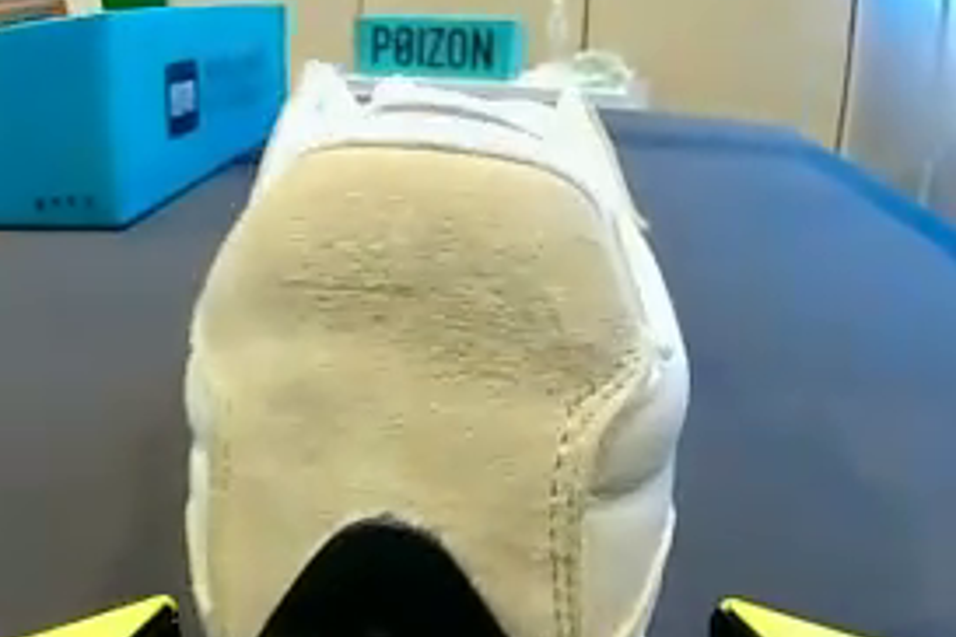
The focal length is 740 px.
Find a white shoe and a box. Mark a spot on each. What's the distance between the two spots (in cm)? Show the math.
White shoe: at (439, 348), depth ≈ 8.5 cm
Box: at (64, 120), depth ≈ 41.2 cm
Offset in the image plane ≈ 28.1 cm
Depth offset = 41.2 − 8.5 = 32.7 cm
Total distance = √(offset in the image plane² + depth offset²) = √(28.1² + 32.7²) = 43.1 cm
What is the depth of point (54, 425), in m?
0.237
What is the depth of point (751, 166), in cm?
69.1
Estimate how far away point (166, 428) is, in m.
0.239
